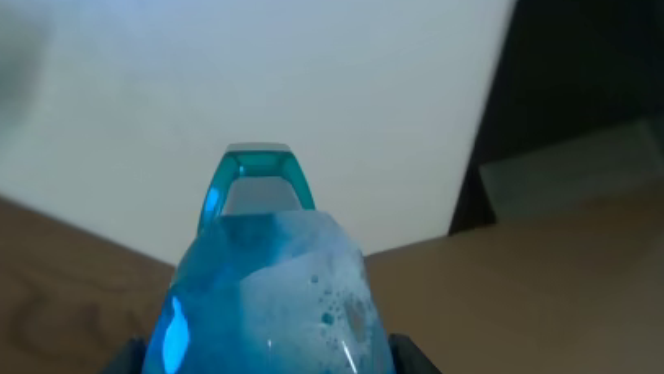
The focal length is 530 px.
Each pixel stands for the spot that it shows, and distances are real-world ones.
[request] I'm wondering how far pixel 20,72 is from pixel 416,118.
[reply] 27.4 cm
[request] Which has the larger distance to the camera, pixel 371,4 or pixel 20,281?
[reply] Pixel 20,281
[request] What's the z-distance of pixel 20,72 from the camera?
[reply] 23.1 cm
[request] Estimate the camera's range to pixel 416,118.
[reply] 40.9 cm
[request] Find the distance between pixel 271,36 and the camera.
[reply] 26.2 cm
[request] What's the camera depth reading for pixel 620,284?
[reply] 74.6 cm
